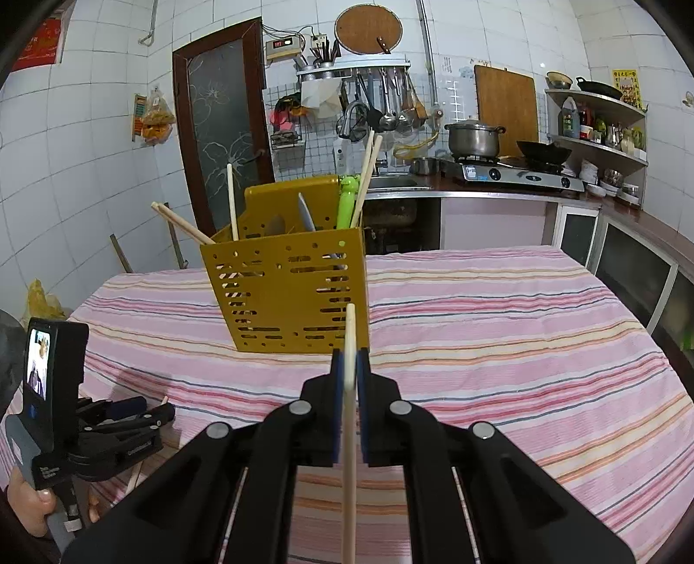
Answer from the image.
> between the yellow holder at (286, 296) and the chopstick at (350, 392) which is further from camera
Reply in plain English.
the yellow holder
> Which one is closer to the lens, the spot at (201, 339) or the spot at (357, 274), in this image? Reply in plain English.
The spot at (357, 274) is closest.
> Please determine whether the striped tablecloth at (500, 348) is closer to the camera than the spot at (503, 299).
Yes
> Distance, the striped tablecloth at (500, 348) to the yellow holder at (286, 296)? Measure in meters. Reply in plain English.
They're about 0.217 m apart.
